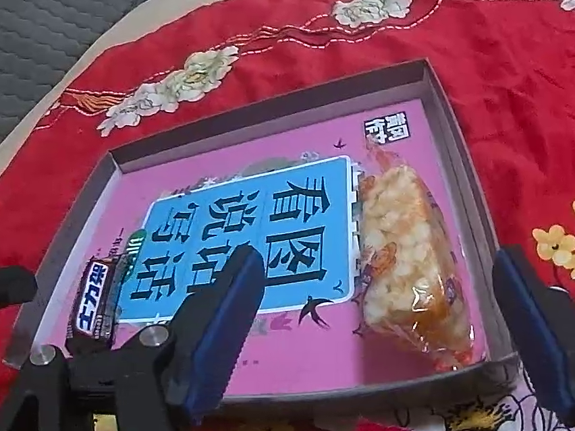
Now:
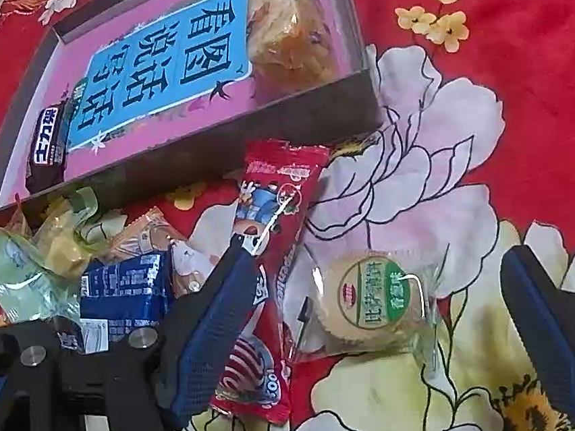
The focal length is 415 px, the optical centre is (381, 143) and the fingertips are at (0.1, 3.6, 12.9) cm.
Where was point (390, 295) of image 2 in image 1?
out of view
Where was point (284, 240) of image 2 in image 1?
out of view
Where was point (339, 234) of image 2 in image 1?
out of view
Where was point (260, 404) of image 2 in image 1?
out of view
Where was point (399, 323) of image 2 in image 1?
out of view
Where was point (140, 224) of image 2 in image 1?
out of view
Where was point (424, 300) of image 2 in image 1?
out of view
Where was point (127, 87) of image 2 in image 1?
[193, 266]
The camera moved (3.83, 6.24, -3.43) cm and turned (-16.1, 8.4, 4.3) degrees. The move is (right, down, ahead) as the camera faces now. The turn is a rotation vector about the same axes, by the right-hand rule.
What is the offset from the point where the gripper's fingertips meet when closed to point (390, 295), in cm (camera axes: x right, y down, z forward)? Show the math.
In image 1: out of view, so can't triangulate
Depth ~ 13.2 cm
Right of the camera ~ 0.3 cm
Down from the camera ~ 5.1 cm
Offset = (right, down, depth) - fingertips = (0.3, 5.1, 13.2) - (0.1, 3.6, 12.9) = (0.2, 1.5, 0.3) cm
If I closed now, would that point be between the fingertips? maybe
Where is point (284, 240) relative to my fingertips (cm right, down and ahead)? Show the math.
In image 1: out of view, so can't triangulate
Depth ~ 15.7 cm
Right of the camera ~ -3.8 cm
Down from the camera ~ 3.8 cm
Offset = (right, down, depth) - fingertips = (-3.8, 3.8, 15.7) - (0.1, 3.6, 12.9) = (-3.9, 0.2, 2.8) cm
If I closed now, would that point be between the fingertips? no
